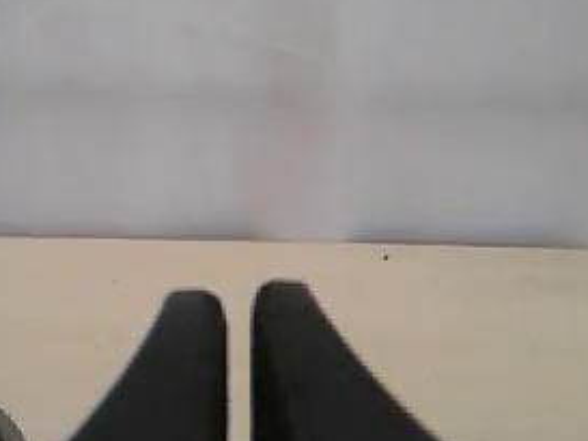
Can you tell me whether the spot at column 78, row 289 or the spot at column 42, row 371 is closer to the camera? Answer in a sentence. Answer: Of the two, the spot at column 78, row 289 and the spot at column 42, row 371, the one nearest the camera is the spot at column 42, row 371.
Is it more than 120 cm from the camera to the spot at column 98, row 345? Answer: No.
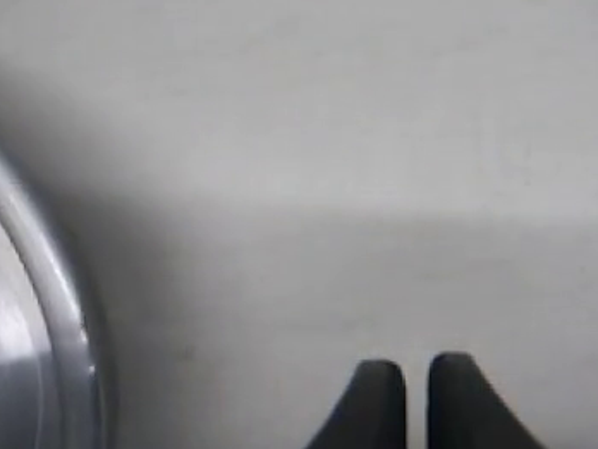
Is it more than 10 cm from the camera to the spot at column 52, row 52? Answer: Yes.
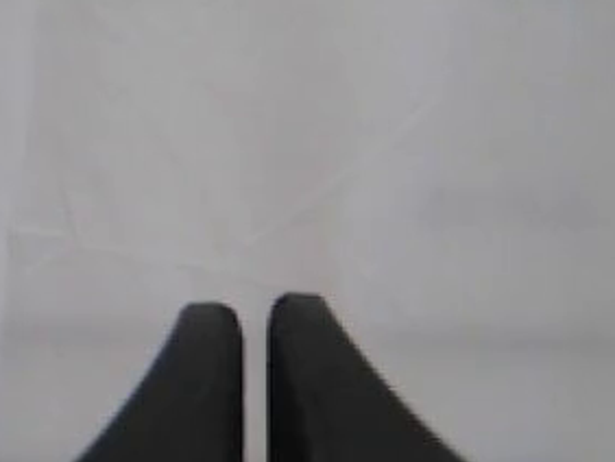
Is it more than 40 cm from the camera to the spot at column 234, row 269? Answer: Yes.
